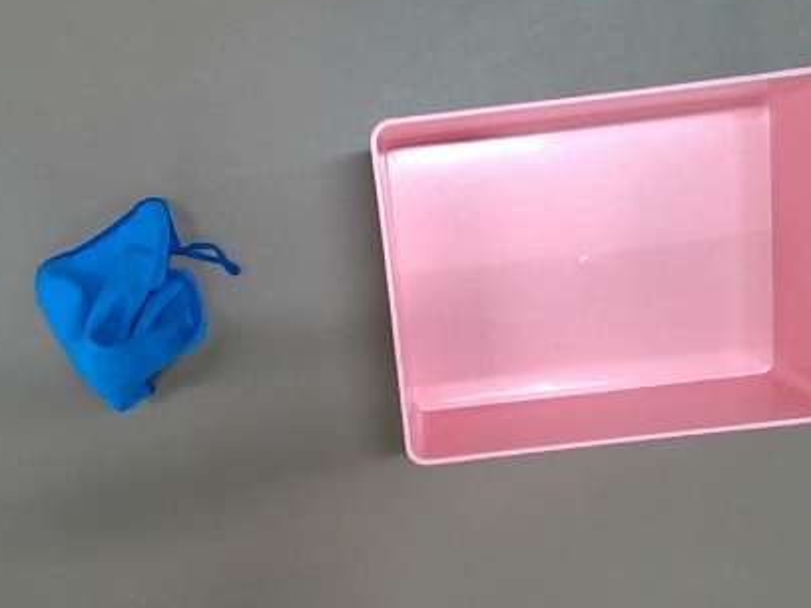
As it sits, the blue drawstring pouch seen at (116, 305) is 7.0 cm tall.
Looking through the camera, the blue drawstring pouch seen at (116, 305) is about 58.1 cm away.
